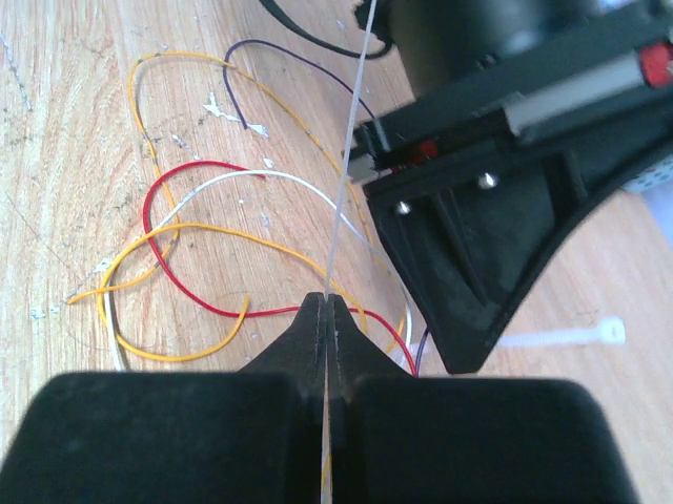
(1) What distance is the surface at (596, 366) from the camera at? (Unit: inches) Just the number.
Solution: 12.7
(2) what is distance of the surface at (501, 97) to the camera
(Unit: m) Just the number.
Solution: 0.103
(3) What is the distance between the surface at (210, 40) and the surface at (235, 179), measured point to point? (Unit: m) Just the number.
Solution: 0.103
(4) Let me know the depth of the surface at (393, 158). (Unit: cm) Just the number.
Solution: 12.5
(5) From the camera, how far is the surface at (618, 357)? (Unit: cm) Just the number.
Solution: 34.1
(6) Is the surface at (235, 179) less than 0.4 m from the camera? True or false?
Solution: True
